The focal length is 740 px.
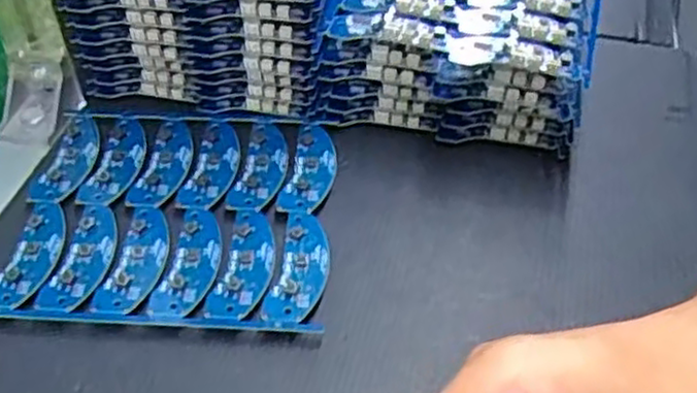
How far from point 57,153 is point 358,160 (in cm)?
16.6

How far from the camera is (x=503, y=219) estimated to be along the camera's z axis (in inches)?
15.41

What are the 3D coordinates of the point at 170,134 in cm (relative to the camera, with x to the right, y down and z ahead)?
(-10.0, -3.5, 41.2)

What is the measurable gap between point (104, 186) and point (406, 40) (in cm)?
17.6

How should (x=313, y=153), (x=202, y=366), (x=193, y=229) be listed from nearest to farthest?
1. (x=202, y=366)
2. (x=193, y=229)
3. (x=313, y=153)

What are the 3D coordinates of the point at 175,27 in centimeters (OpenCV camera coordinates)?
(-9.3, -9.1, 39.4)

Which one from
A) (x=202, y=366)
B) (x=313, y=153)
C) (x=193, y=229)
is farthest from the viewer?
(x=313, y=153)

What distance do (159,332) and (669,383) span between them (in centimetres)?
22.2

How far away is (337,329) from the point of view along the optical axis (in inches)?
13.47

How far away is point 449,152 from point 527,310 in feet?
0.351

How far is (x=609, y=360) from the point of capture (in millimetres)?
197

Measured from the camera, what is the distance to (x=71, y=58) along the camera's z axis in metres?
0.417

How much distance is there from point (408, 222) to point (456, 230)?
0.024m

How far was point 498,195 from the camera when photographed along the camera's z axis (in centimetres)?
40.3

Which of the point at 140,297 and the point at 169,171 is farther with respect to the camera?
the point at 169,171

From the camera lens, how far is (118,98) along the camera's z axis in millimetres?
443

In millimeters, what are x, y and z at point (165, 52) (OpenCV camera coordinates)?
(-102, -80, 409)

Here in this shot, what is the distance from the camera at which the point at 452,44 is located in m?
0.390

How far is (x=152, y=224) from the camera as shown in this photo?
37.2cm

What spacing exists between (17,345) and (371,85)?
8.82 inches

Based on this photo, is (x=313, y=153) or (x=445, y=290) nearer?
(x=445, y=290)

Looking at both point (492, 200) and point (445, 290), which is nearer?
point (445, 290)

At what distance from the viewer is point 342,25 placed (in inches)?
15.75
